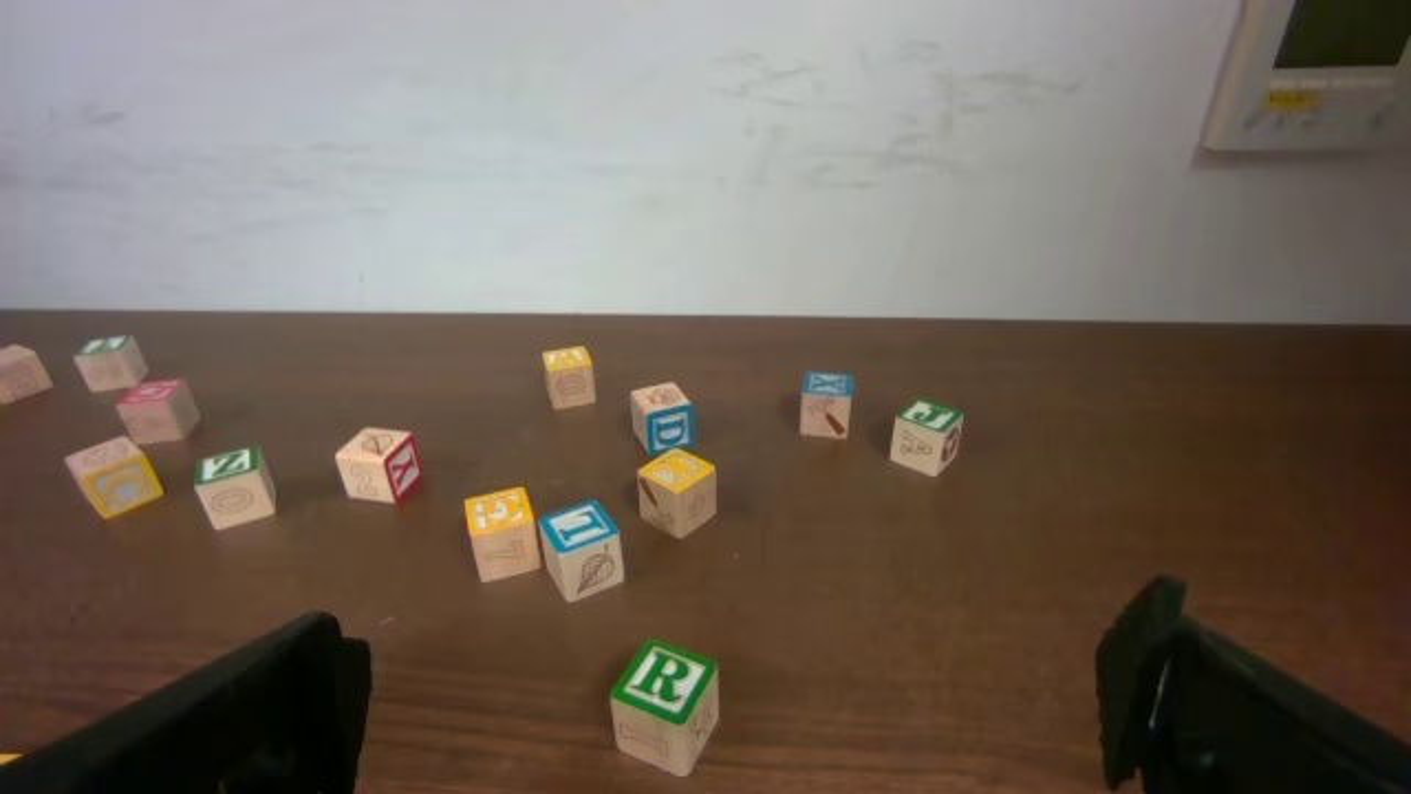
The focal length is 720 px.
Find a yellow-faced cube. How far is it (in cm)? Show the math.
Position in the image: (115, 475)
Opposite edges: (99, 446), (130, 507)
Size in pixels = √((130 − 99)² + (507 − 446)²) = 68 px
Physical size ≈ 3.8 cm
Distance from the camera = focal length × physical size ÷ size in pixels = 720 × 3.8 ÷ 68 = 40.2 cm
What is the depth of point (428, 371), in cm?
54.8
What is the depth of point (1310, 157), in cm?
53.9
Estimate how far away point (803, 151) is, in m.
0.563
